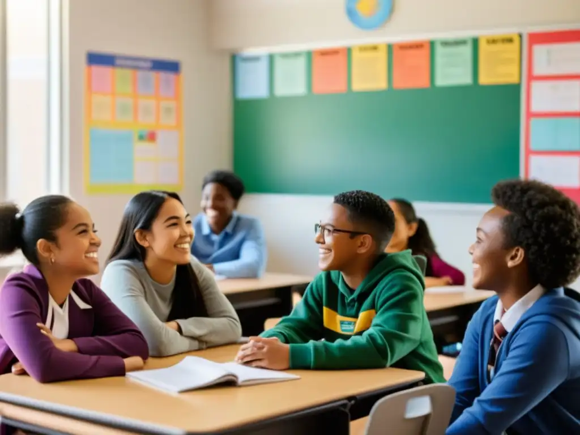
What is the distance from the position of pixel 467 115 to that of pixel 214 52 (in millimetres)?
2141

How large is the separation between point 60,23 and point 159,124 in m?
1.02

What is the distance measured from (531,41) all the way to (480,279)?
3.36 metres

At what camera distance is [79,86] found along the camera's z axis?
5.86 m

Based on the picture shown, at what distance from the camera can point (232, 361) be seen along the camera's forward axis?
271 cm

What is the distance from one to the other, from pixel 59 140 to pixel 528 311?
4.28m

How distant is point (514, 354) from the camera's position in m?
2.12

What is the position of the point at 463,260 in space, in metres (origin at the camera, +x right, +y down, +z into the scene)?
(1.09, 0.27, 5.56)

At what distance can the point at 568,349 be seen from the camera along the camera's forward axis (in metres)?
2.09

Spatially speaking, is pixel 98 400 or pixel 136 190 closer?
pixel 98 400

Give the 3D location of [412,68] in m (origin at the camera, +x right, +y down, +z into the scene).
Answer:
(0.80, -0.97, 5.78)

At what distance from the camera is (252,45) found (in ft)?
21.3

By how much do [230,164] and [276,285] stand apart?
227 centimetres

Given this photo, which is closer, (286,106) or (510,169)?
(510,169)

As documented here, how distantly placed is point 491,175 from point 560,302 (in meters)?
3.40

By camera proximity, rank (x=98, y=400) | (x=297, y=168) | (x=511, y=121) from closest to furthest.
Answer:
(x=98, y=400), (x=511, y=121), (x=297, y=168)

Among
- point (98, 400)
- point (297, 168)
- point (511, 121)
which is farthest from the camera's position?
point (297, 168)

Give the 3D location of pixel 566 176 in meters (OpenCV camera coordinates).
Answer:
(1.62, -0.24, 5.20)

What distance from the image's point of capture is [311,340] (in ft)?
8.58

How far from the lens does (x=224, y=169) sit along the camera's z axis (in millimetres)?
6824

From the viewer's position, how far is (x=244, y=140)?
673 cm

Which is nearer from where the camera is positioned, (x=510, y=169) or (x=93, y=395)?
(x=93, y=395)

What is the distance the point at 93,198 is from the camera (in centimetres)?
599
